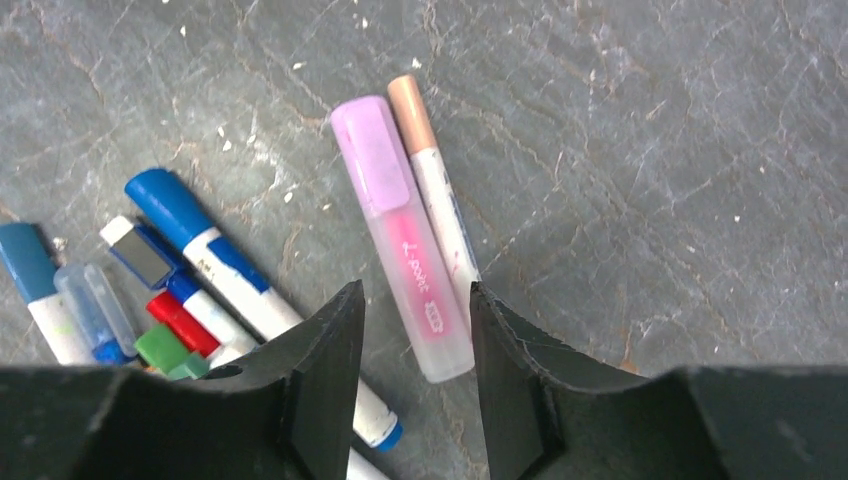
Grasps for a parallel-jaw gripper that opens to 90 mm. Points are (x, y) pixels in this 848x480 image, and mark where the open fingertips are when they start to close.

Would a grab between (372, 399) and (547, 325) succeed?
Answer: No

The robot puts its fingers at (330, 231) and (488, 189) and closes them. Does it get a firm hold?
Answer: Yes

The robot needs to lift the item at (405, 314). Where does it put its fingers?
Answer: [[350, 257], [485, 208]]

